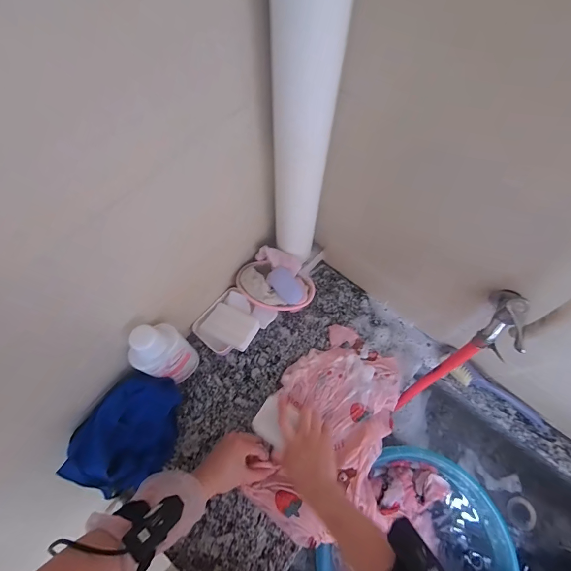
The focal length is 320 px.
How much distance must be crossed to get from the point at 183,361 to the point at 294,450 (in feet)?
0.783

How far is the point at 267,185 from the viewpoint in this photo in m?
0.531

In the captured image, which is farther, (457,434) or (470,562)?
(457,434)

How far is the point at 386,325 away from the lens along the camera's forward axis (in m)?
0.686

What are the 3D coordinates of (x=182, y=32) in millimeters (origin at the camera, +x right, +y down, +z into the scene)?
(-98, -241, 304)

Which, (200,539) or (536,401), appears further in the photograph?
(536,401)

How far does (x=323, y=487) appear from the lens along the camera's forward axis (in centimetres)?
49.7

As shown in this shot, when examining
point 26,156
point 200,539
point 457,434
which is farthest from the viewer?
point 457,434

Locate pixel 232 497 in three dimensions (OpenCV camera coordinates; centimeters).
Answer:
(-9.2, 36.5, 55.0)

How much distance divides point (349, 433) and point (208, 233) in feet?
1.433

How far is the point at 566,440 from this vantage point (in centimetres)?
60.0

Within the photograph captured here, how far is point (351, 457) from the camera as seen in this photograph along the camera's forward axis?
571mm

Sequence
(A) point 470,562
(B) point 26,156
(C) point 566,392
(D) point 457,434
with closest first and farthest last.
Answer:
(B) point 26,156 → (A) point 470,562 → (D) point 457,434 → (C) point 566,392

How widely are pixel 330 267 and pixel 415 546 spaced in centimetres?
51.3

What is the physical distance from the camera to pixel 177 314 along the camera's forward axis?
0.562m

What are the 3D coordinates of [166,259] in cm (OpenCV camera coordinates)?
(-17.0, -3.7, 45.4)

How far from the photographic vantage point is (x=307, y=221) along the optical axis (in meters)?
0.565

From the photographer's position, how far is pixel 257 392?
2.036 ft

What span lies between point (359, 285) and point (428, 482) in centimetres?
40.1

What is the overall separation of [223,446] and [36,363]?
31.4cm

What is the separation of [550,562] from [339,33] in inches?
38.72

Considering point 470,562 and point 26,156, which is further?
point 470,562

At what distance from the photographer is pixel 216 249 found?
0.542 metres
